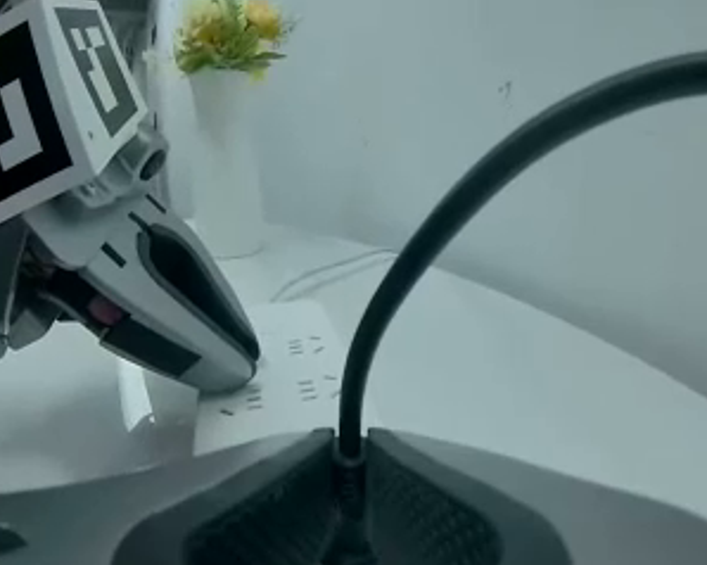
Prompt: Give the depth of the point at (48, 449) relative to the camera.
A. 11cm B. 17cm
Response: B. 17cm

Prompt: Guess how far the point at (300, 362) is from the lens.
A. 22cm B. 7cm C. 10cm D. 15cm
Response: A. 22cm

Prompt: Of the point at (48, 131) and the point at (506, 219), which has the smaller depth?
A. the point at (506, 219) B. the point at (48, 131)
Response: B. the point at (48, 131)

